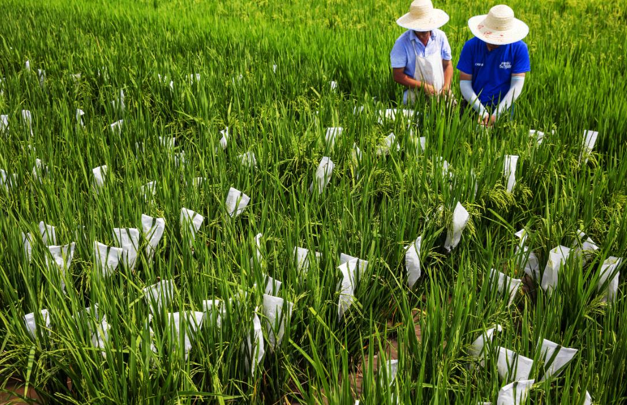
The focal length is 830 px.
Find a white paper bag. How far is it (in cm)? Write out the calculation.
Position in the image: (275, 318)
Edge pixels: (273, 351), (275, 296)
Apparent span = √((275 - 273)² + (351 - 296)²) = 55 px
True span ≈ 22.5 cm
Distance from the camera = focal length · true span / apparent span = 830 · 22.5 / 55 = 339.5 cm
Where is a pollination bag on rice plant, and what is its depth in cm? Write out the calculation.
Position in the image: (254, 345)
Edge pixels: (251, 375), (258, 307)
Apparent span = √((258 - 251)² + (375 - 307)²) = 68 px
True span ≈ 27.8 cm
Distance from the camera = focal length · true span / apparent span = 830 · 27.8 / 68 = 339.3 cm
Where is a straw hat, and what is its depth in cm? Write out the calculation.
Position in the image: (498, 26)
Edge pixels: (468, 23), (528, 29)
Apparent span = √((528 - 468)² + (29 - 23)²) = 60 px
True span ≈ 36.3 cm
Distance from the camera = focal length · true span / apparent span = 830 · 36.3 / 60 = 502.1 cm
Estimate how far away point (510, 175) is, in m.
4.28
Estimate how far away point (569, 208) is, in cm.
401.0
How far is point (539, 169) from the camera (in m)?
4.46
